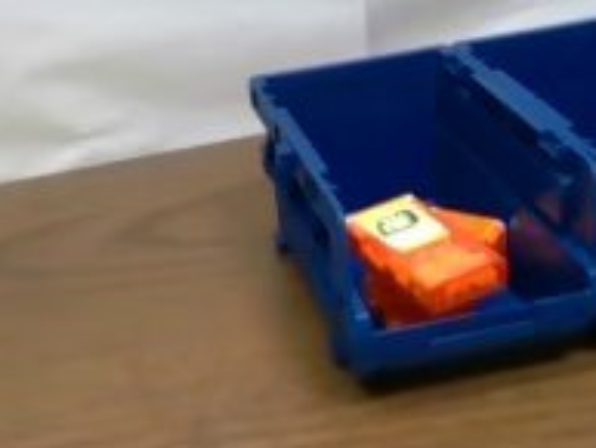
Prompt: Could you check which is nearer to the camera, pixel column 523, row 44 or pixel column 162, row 341?
Response: Pixel column 162, row 341.

Prompt: distance from pixel column 489, row 103 to pixel column 162, row 341? Measure in cm.
Response: Around 17.6 cm.

Prompt: Give the depth of pixel column 402, row 168 relative to the camera. Measure in cm.
Response: Around 52.4 cm.

Prompt: Between pixel column 159, row 295 and pixel column 35, row 13, how far is it? Measure in cm.
Response: Around 19.9 cm.

Prompt: Say how far pixel column 402, row 168 is from pixel column 310, row 44. Measure in cm.
Response: Around 13.5 cm.

